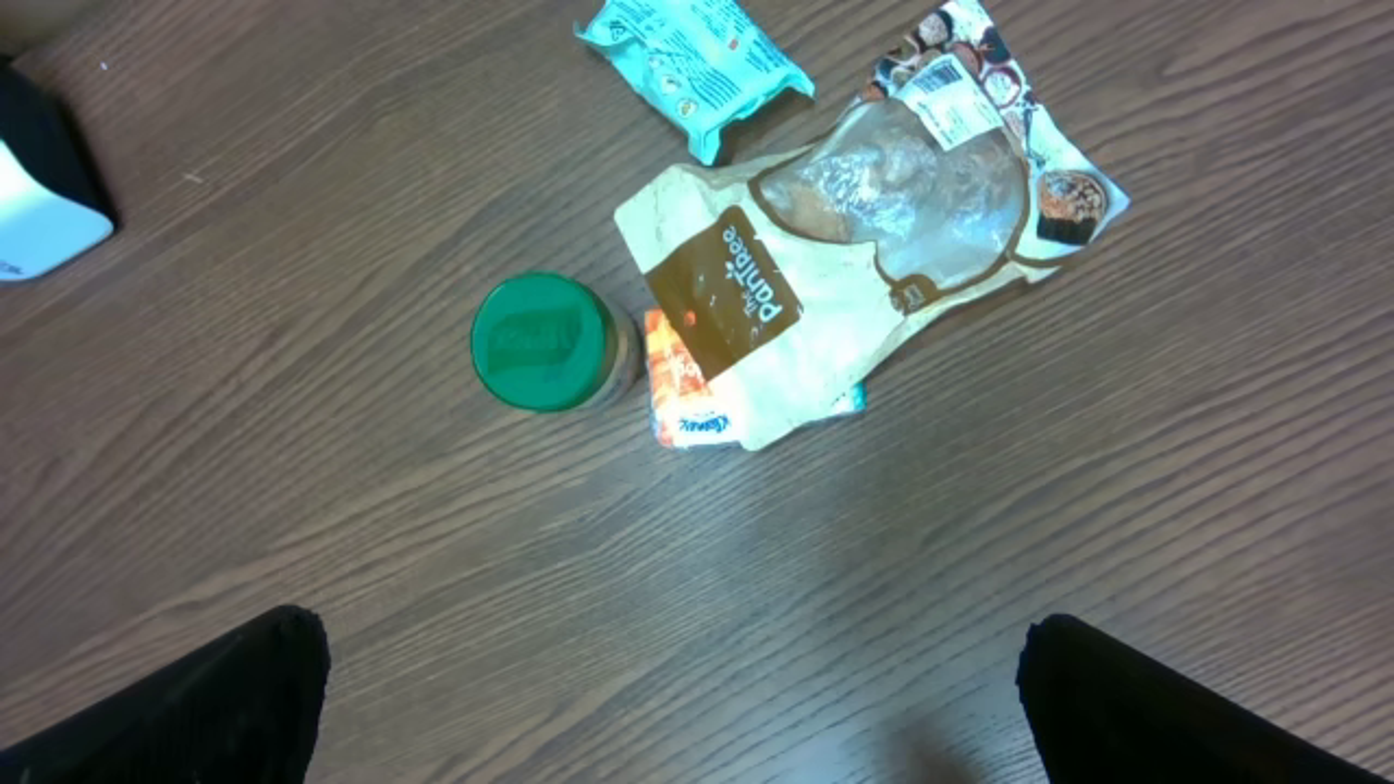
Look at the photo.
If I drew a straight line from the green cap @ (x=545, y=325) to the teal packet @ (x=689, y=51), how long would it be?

About 17.5cm.

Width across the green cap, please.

Around 6.8cm, I'd say.

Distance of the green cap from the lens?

32.7cm or so.

